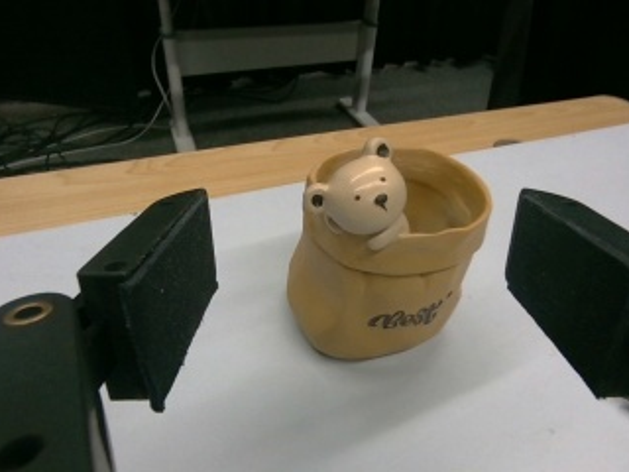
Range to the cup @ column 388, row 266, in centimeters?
16.1
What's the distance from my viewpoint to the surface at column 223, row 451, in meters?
0.170
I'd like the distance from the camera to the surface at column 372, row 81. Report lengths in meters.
2.123
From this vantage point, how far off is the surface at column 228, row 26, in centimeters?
175.4
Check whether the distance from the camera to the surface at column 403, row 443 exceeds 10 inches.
nope
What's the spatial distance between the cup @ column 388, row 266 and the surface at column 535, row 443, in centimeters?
10.3
